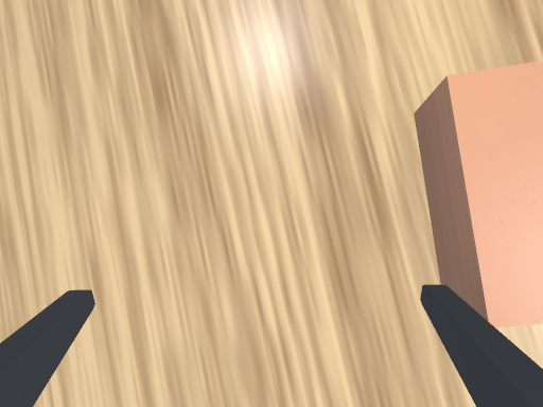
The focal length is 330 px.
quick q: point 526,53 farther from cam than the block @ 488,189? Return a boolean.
True
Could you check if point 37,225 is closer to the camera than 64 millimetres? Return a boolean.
False
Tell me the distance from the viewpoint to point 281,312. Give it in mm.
137
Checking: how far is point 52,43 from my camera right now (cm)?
16.0
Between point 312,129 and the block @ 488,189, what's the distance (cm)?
6.9
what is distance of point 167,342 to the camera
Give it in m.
0.141
